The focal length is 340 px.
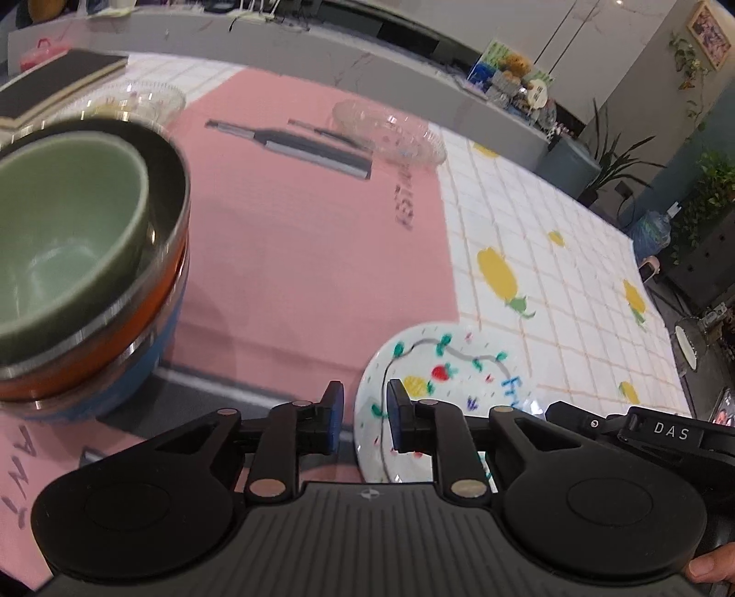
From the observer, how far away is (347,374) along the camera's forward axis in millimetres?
189

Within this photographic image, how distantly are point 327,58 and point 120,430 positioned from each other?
4.641ft

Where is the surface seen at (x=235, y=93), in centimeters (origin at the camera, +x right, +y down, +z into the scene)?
(-15.7, -25.1, 32.6)

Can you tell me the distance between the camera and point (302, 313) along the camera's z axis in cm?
20.1

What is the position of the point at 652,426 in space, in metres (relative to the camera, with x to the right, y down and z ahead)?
(0.148, 0.063, 0.124)

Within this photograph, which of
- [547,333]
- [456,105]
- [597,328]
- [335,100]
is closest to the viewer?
[547,333]

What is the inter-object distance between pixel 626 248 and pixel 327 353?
70.3 cm

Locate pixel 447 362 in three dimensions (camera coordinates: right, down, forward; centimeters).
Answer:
(4.9, 3.5, 20.8)

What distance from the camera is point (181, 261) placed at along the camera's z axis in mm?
109

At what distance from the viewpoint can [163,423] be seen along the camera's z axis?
5.30 inches

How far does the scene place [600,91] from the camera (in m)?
1.217

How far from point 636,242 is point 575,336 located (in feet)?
7.381

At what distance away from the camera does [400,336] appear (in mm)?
200

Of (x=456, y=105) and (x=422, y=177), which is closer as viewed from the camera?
(x=422, y=177)

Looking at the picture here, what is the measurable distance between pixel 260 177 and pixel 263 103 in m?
0.154

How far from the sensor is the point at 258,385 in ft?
0.544

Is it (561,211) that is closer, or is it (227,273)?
(227,273)

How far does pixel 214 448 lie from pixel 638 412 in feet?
0.617

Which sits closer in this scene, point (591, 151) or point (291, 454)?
point (291, 454)

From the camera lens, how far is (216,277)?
0.190m

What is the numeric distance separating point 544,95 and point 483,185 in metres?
1.410

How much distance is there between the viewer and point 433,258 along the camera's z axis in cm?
27.7

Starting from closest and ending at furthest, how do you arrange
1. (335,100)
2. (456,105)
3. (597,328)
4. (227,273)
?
(227,273)
(597,328)
(335,100)
(456,105)
